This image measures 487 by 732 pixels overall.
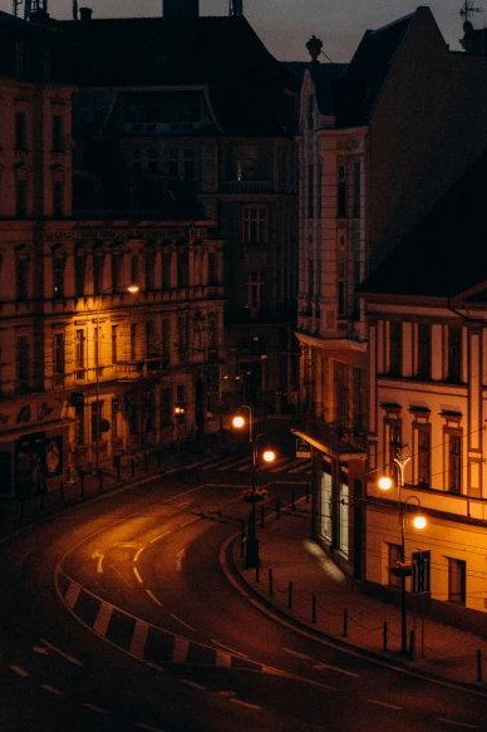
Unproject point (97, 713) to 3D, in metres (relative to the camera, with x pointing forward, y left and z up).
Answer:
(46.21, 3.88, -9.21)

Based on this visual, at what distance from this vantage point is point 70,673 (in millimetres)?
50750

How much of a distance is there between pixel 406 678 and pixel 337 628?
20.0ft

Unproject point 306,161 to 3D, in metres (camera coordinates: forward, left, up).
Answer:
(71.60, -2.61, 8.43)

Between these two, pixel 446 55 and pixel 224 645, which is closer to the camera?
pixel 224 645

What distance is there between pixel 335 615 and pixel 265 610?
2494mm

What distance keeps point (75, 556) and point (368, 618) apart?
14341 mm

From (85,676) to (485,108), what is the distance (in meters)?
29.5

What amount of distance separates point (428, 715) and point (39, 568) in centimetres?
2323

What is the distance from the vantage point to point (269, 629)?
57.3 metres

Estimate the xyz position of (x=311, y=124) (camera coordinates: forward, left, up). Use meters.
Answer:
(70.45, -2.78, 9.77)

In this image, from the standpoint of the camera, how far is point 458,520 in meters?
59.0

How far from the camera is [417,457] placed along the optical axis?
202 ft

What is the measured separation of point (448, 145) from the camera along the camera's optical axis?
67451mm

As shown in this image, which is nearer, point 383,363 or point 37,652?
point 37,652

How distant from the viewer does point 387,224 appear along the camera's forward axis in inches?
2602

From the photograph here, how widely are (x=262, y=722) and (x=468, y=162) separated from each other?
96.2 ft

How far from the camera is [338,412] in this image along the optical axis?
6957cm

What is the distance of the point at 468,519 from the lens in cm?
5873

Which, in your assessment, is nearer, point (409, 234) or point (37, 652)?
point (37, 652)

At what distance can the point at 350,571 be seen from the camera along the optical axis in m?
66.2
